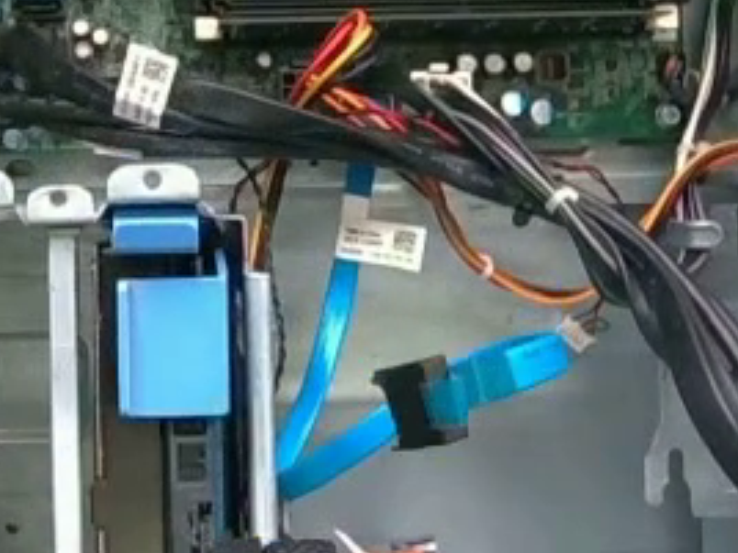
> What's the camera depth reading for point (444, 375)? Roughly is fine. Spell it out.
nineteen centimetres
> What's the z-distance of point (155, 433) from the camera? Roughly is fine. Spell it out.
twenty-one centimetres
> Compute the depth of point (174, 237) in camera coordinates. Roughly is fine. Spell it out.
twenty centimetres
> Could you tell me how far apart point (155, 433) and point (174, 237) really are? Roughly is fine. Spell it out.
four centimetres
> Which is further into the scene, point (645, 405) or point (287, 485)?
point (645, 405)
